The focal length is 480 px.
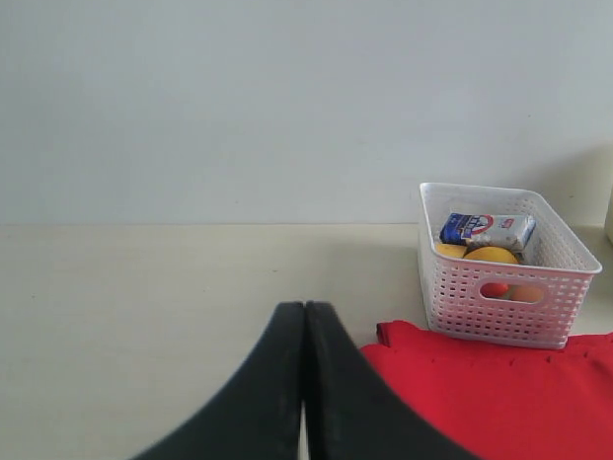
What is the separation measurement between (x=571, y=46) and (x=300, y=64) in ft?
1.14

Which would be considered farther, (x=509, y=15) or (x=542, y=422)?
(x=509, y=15)

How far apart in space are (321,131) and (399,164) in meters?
0.12

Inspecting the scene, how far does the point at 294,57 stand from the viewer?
1.977 ft

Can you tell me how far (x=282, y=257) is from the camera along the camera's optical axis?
62.6cm

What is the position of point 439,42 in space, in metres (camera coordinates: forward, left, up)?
(0.606, -0.168, 0.235)

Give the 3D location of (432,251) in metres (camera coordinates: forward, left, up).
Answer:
(0.455, -0.118, -0.020)

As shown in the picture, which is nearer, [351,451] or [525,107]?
[351,451]

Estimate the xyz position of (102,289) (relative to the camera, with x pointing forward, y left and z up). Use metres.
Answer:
(0.547, 0.227, -0.066)

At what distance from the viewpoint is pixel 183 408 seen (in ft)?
1.30

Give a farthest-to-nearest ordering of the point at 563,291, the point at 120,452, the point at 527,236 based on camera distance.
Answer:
1. the point at 527,236
2. the point at 563,291
3. the point at 120,452

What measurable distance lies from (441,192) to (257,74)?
27.5cm

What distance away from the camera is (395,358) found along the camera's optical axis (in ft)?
1.42

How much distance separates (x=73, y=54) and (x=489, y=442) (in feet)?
1.95

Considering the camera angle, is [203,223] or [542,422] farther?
[203,223]

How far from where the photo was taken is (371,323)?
50.5 cm

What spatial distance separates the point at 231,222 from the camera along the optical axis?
0.71m

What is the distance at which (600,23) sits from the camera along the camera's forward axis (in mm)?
607

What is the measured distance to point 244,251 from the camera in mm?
637

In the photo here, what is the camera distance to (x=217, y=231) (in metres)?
0.69

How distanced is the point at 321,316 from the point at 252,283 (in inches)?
18.34

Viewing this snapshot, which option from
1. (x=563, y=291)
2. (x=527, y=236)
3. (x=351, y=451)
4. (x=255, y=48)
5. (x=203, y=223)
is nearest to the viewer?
(x=351, y=451)

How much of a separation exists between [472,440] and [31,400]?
0.34 m
